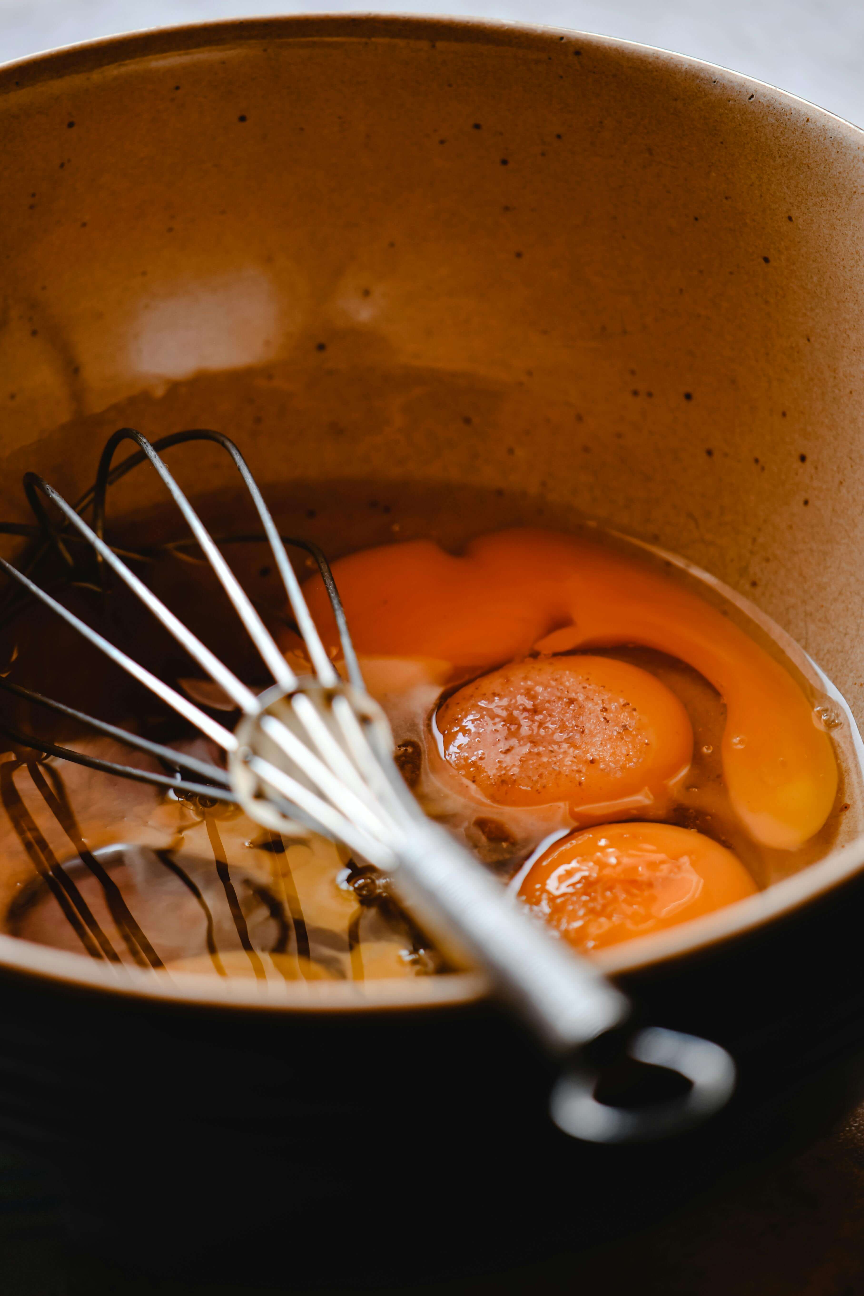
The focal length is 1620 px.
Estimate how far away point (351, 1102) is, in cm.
20.1
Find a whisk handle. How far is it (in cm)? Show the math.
Pixel: (558, 998)
Edge pixels: (403, 848), (693, 1125)
Size in pixels = √((693 - 403)² + (1125 - 848)²) = 401 px
Actual size ≈ 5.0 cm
Distance = focal length × actual size / size in pixels = 1620 × 5.0 / 401 = 20.2 cm
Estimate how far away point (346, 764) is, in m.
0.251
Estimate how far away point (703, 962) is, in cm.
19.6
